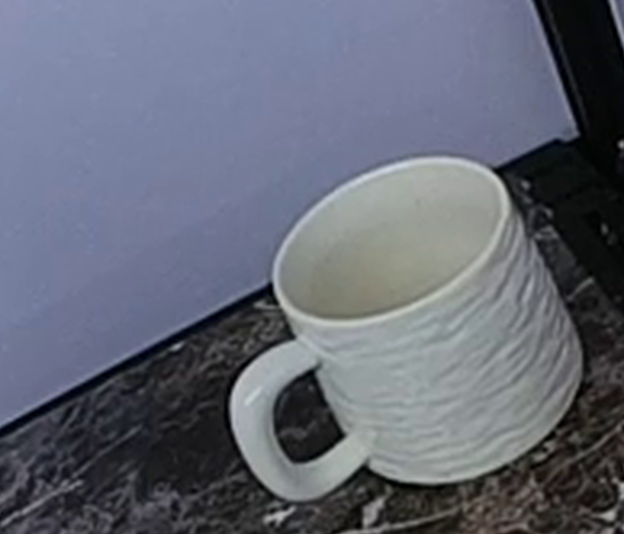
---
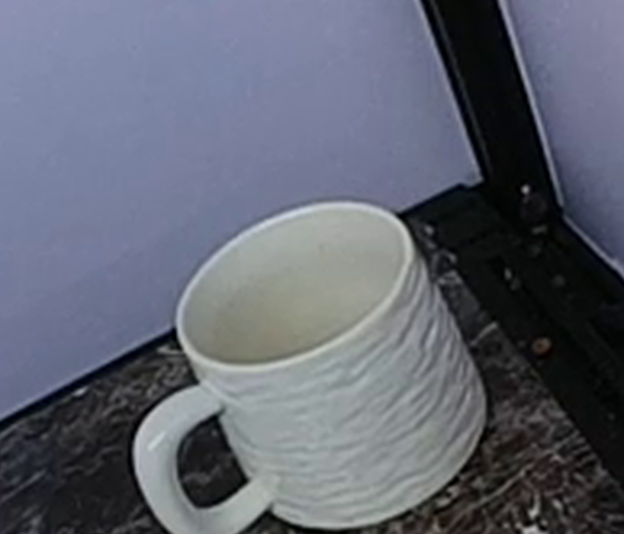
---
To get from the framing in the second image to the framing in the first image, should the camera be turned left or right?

left

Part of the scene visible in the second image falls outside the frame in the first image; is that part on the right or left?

right

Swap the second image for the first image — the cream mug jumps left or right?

right

